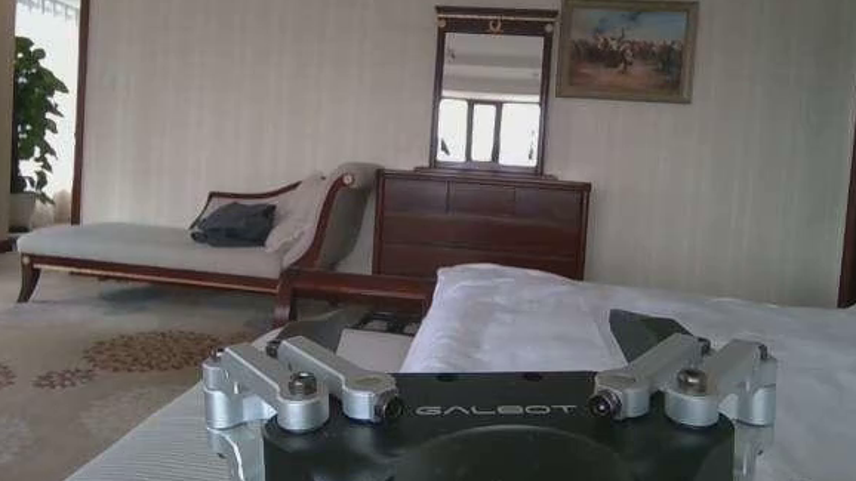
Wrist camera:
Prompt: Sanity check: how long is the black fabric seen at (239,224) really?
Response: Probably 45 centimetres.

